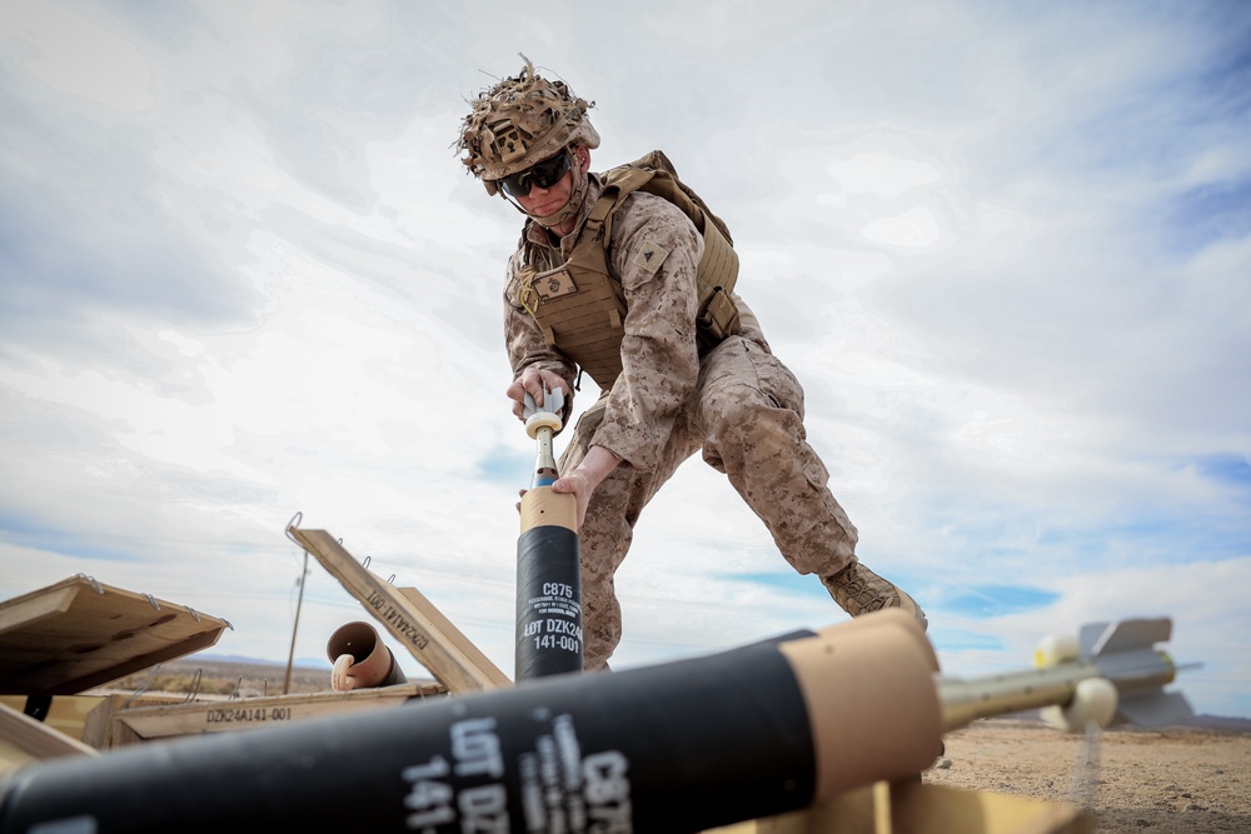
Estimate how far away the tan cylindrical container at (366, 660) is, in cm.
310.5
